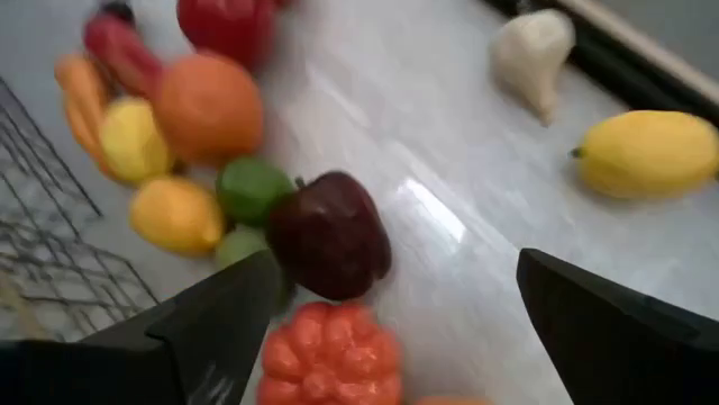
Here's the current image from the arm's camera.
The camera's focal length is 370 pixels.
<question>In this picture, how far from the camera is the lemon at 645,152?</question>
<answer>Approximately 0.194 m.</answer>
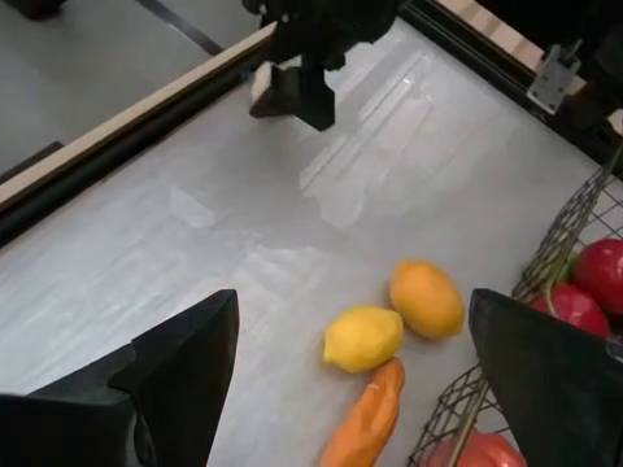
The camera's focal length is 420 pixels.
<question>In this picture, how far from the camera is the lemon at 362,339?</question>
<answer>Approximately 0.333 m.</answer>
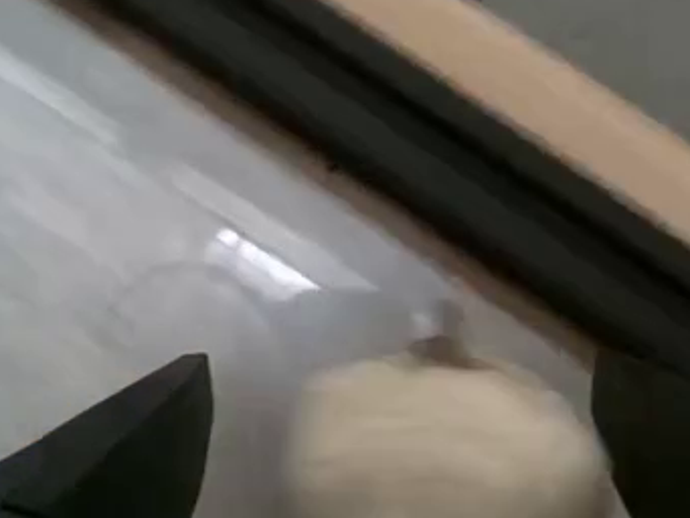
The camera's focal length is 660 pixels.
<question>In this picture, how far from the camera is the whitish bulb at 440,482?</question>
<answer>Approximately 0.098 m.</answer>
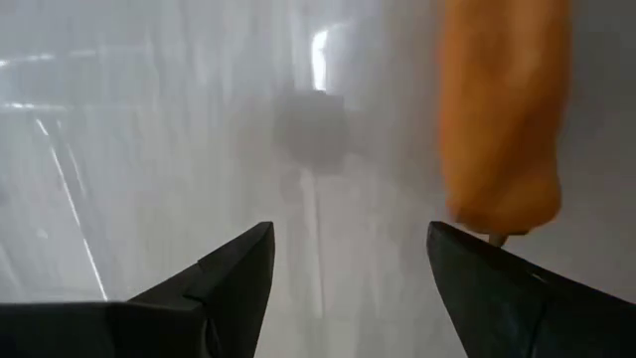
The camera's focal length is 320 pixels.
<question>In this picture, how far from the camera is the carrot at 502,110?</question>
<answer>Approximately 0.090 m.</answer>
